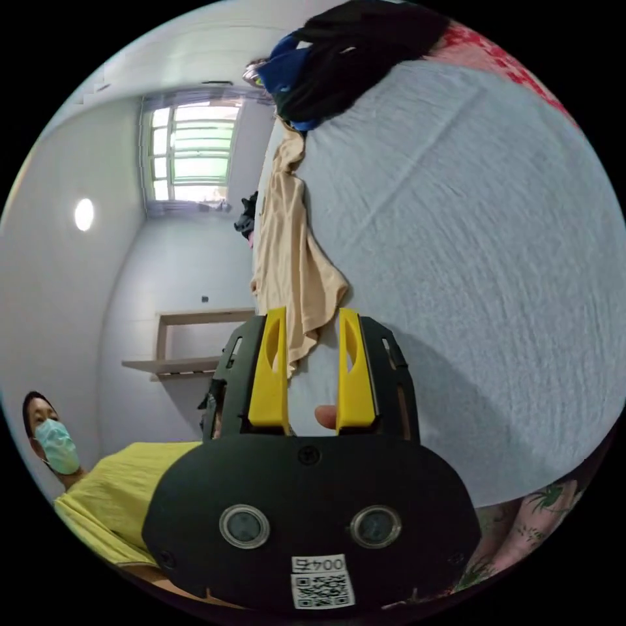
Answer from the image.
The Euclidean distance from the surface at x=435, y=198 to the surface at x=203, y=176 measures 502 centimeters.
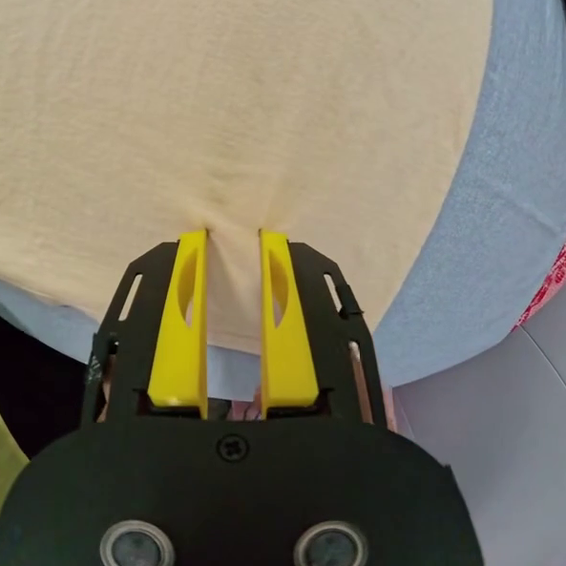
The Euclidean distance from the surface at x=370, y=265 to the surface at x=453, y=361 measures 31 centimeters.
